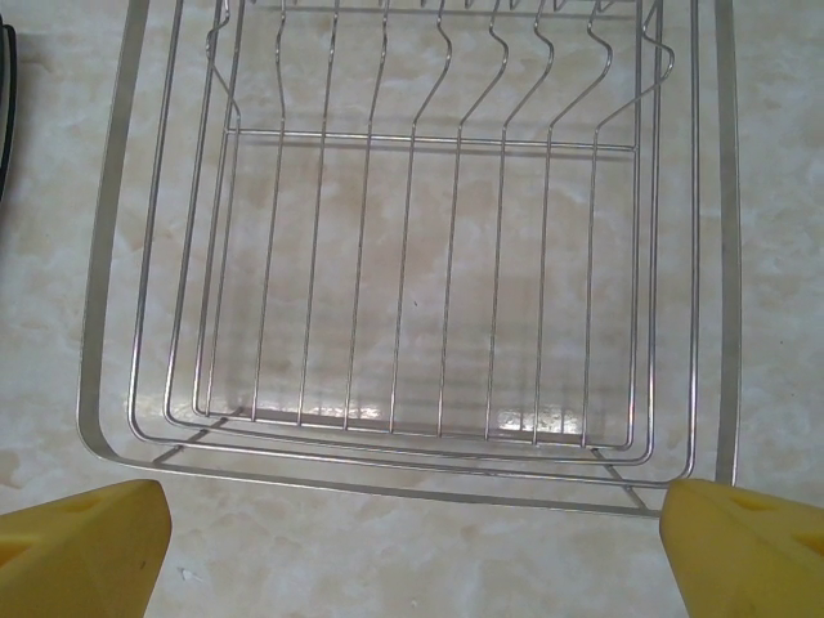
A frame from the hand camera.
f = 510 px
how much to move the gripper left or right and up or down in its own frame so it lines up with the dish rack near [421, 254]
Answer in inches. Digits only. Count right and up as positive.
[0.3, -1.8]
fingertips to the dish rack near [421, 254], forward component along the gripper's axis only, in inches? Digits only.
10.6
